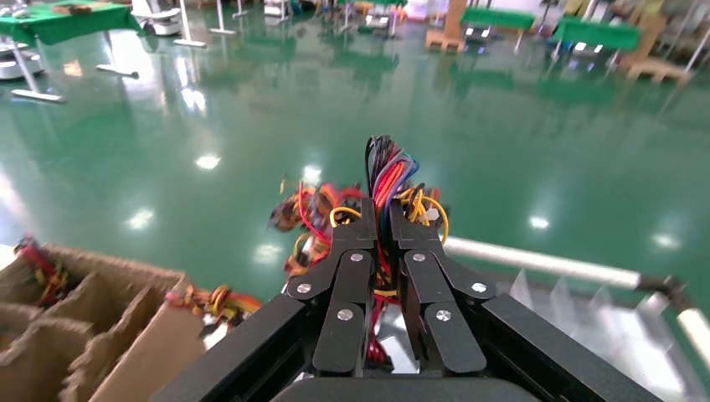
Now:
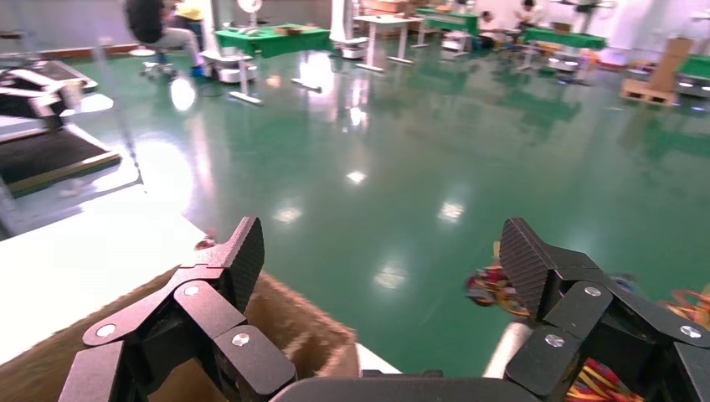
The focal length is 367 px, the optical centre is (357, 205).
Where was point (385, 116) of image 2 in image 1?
[222, 93]
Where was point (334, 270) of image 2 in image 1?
[198, 255]
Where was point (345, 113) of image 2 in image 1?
[175, 97]
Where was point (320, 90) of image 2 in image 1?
[136, 75]
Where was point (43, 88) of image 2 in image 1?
out of view
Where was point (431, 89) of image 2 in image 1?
[261, 58]
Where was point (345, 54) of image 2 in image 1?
[157, 31]
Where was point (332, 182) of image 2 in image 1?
[178, 174]
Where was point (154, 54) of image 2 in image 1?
out of view
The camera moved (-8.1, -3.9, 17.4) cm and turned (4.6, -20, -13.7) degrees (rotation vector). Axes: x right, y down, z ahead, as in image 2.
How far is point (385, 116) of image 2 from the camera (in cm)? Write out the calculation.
In image 1: (222, 93)
Lens distortion: small
Without the rotation = (222, 93) rotated by (-4.6, 20, 13.7) degrees = (380, 117)
Shift in x = 380 − 385 = -5 px, too small to triangulate
Depth by eye ≈ 360.6 cm
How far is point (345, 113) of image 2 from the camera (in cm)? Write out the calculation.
In image 1: (175, 97)
Lens distortion: small
Without the rotation = (175, 97) rotated by (-4.6, 20, 13.7) degrees = (340, 115)
Shift in x = 340 − 345 = -5 px, too small to triangulate
Depth by eye ≈ 365.0 cm
